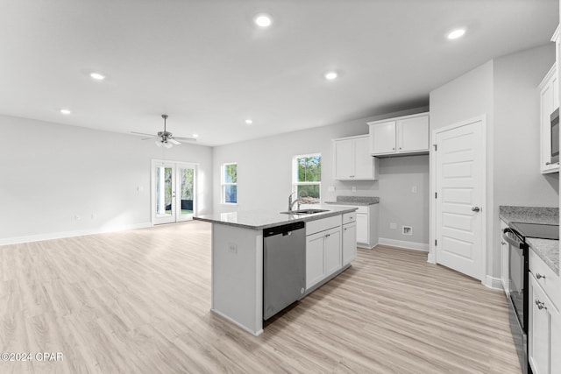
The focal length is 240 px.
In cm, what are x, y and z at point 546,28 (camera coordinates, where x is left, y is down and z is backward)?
(-255, -152, -229)

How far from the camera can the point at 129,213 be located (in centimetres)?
680

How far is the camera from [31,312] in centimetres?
232

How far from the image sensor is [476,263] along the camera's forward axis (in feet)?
10.0

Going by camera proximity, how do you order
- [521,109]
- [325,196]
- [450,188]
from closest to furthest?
[521,109] → [450,188] → [325,196]

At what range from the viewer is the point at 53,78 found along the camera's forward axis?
10.6 feet

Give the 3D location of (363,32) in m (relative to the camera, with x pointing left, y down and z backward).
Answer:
(-0.80, -1.48, -2.31)

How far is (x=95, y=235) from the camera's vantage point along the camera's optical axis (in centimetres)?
599

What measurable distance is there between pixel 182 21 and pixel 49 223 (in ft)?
19.6

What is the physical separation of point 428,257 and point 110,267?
16.4ft

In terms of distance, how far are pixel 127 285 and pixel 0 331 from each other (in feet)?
3.49

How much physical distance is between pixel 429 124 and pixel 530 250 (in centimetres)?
297

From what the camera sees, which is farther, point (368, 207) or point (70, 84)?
point (368, 207)

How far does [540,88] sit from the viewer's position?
2566 mm

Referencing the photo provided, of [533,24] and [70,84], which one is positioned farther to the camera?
[70,84]

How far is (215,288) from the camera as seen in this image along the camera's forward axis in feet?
7.69

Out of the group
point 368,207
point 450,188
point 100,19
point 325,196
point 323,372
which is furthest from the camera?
point 325,196

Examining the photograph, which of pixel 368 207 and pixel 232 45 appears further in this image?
pixel 368 207

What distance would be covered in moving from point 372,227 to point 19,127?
7674 mm

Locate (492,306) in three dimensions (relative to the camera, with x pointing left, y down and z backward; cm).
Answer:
(-213, 121, -241)

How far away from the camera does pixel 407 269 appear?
3.51m

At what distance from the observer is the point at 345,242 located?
3.37 meters

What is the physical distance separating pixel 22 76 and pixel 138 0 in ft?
8.57
